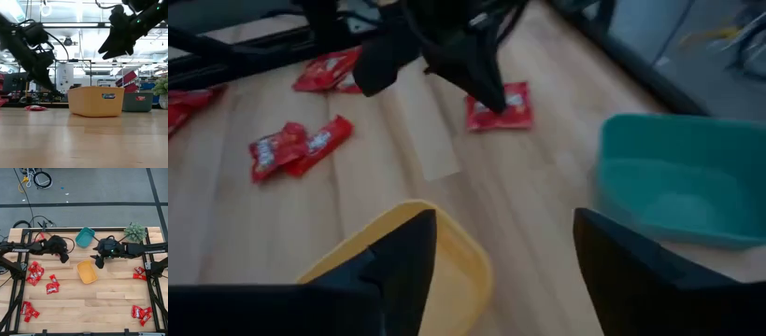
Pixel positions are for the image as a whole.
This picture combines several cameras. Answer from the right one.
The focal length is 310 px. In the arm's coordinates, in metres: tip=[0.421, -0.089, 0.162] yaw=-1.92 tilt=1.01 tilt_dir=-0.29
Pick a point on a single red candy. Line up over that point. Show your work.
Single red candy: at (516, 113)
Where the gripper would land: (503, 321)
Gap right in the image ≈ 0.029 m
Gap up in the image ≈ 0.224 m
Image right, in the arm's axes = (cos(yaw), sin(yaw)) = (cos(-1.92), sin(-1.92)) = (-0.342, -0.940)
Image up, in the arm's axes = (-sin(yaw), cos(yaw)) = (0.940, -0.342)
Move = gap right × image right + gap up × image up = 0.029 × (-0.342, -0.940) + 0.224 × (0.940, -0.342) = (0.201, -0.104) m
Goal = tip + move = (0.421, -0.089) + (0.201, -0.104) = (0.622, -0.193) m
Distance to move = √(0.201² + (-0.104)²) = 0.226 m
Lined up before moving (within 0.02 m)? 0.226 ≥ 0.02, so no
